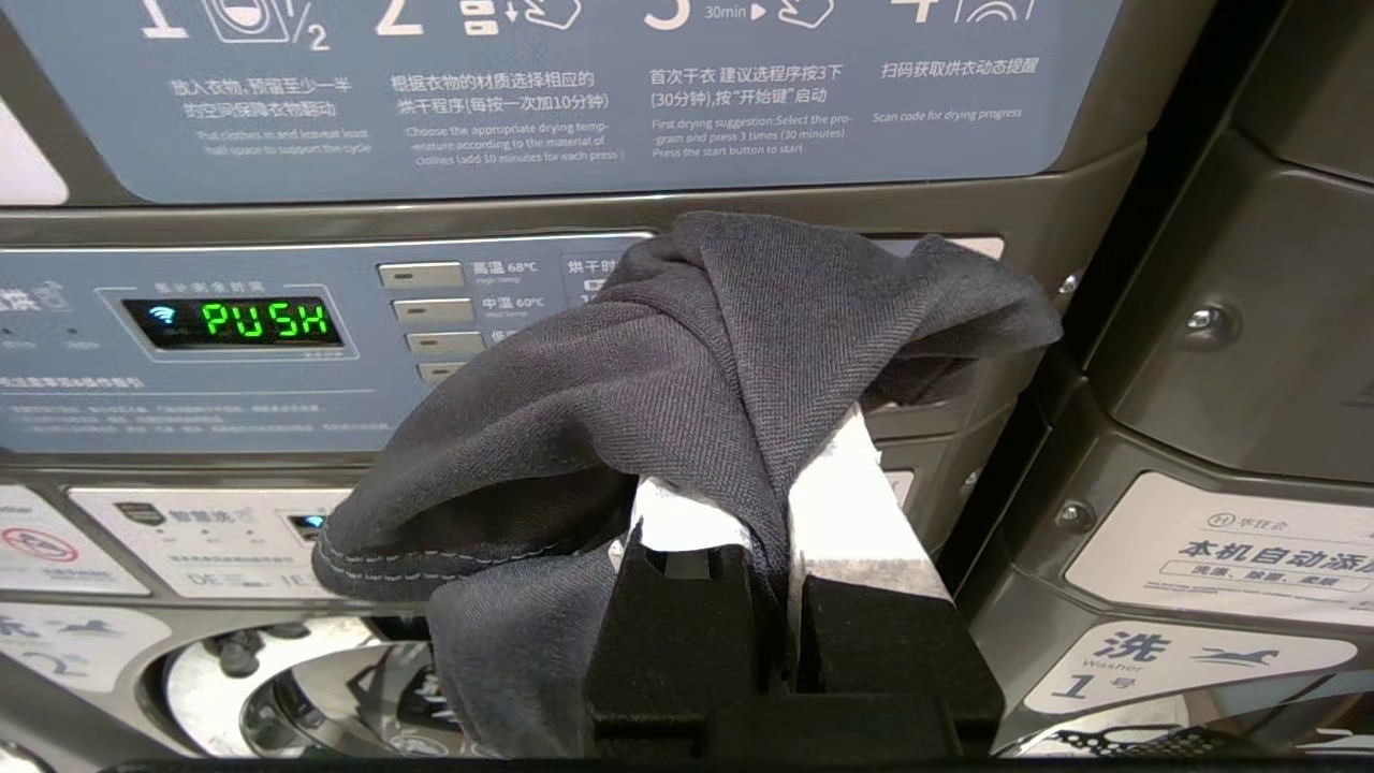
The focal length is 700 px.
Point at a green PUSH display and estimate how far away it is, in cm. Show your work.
Location: (263, 320)
Opposite edges: (135, 324), (333, 321)
Size in pixels = √((333 - 135)² + (324 - 321)²) = 198 px
True size ≈ 6.9 cm
Distance from the camera = focal length × true size / size in pixels = 700 × 6.9 / 198 = 24.4 cm
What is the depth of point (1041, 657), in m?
0.457
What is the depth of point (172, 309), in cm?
23.8
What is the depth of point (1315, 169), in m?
0.222
